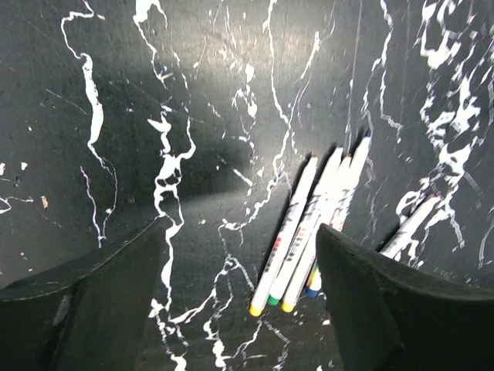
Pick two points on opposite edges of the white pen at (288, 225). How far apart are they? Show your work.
Real span ~ 13.1 cm
Edges: (254, 315), (315, 157)
Span in pixels = sqrt((315 - 254)**2 + (315 - 157)**2) = 169 px
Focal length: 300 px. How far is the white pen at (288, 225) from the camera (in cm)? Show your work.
Distance = focal length * real span / span in pixels = 300 * 13.1 / 169 = 23.3 cm
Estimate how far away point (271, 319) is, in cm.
25.1
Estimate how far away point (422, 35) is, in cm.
19.7
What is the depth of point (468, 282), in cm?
28.9
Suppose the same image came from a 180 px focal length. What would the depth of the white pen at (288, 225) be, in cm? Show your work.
Distance = focal length * real span / span in pixels = 180 * 13.1 / 169 = 14.0 cm
